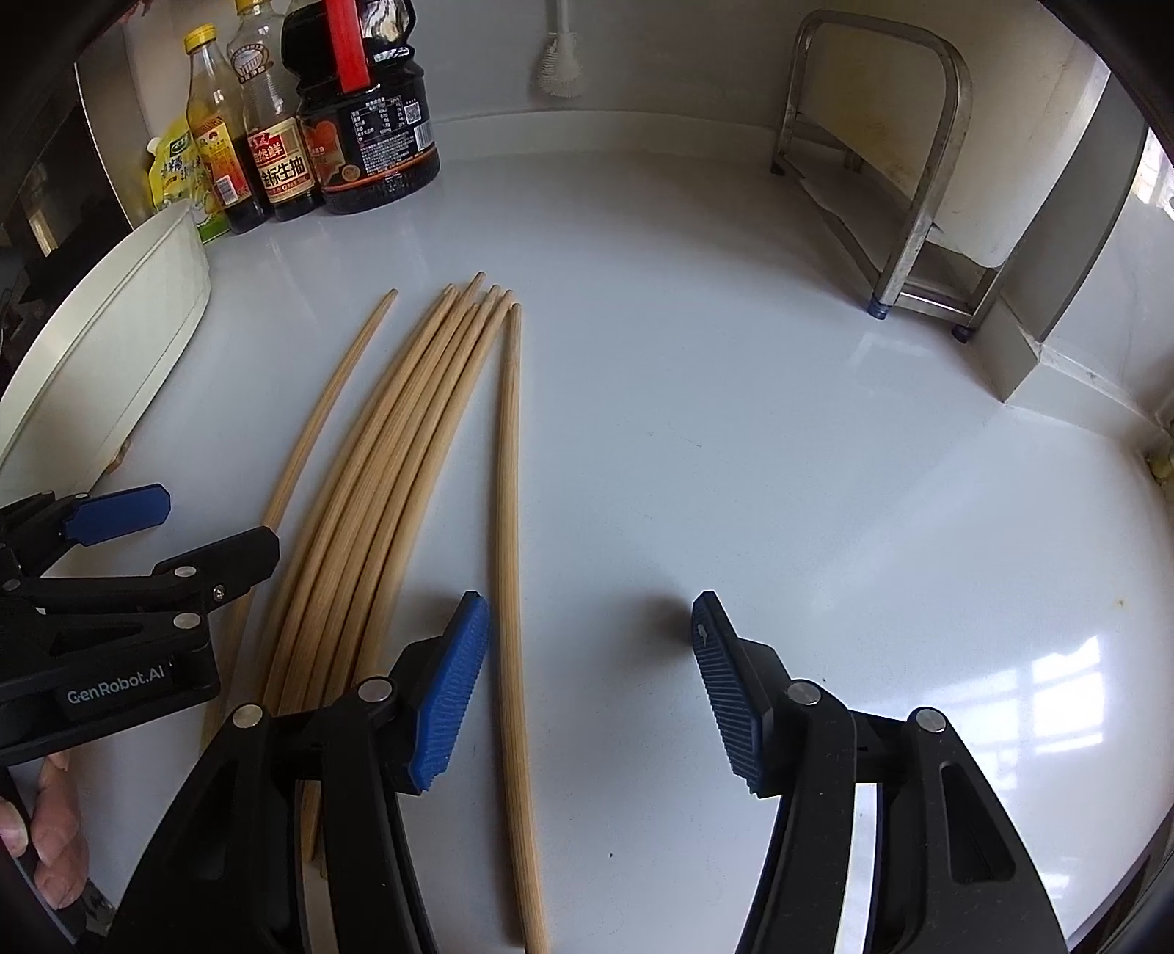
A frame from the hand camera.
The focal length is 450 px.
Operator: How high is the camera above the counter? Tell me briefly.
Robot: The lens's height over the counter is 12.4 cm.
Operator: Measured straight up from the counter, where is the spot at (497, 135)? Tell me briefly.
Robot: Relative to the counter, the height of the spot at (497, 135) is 1.8 cm.
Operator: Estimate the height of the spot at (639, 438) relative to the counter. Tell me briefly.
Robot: The spot at (639, 438) is 0.0 cm above the counter.
